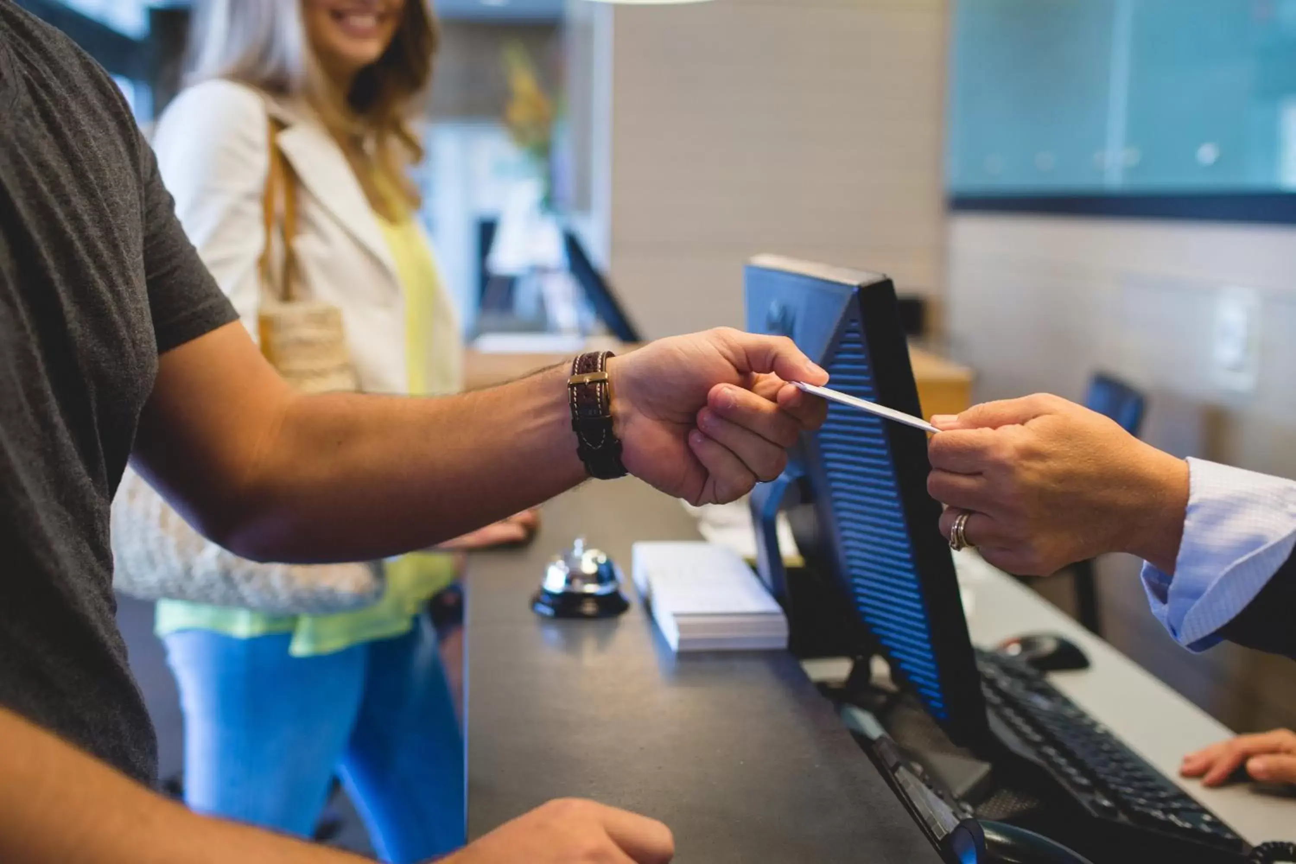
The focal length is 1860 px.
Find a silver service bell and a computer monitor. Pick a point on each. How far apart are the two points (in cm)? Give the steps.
Silver service bell: at (581, 586), depth ≈ 165.0 cm
Computer monitor: at (867, 484), depth ≈ 137.6 cm
Difference in the image plane ≈ 24.2 cm
Depth difference = 165.0 - 137.6 = 27.4 cm
Total distance = sqrt(difference in the image plane^2 + depth difference^2) = sqrt(24.2^2 + 27.4^2) = 36.6 cm
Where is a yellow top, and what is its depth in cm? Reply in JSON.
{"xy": [408, 567], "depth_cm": 192.3}
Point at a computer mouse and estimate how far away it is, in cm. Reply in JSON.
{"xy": [1046, 652], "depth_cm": 179.9}
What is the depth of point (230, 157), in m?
1.813
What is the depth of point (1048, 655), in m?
1.799
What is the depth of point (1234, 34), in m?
2.373
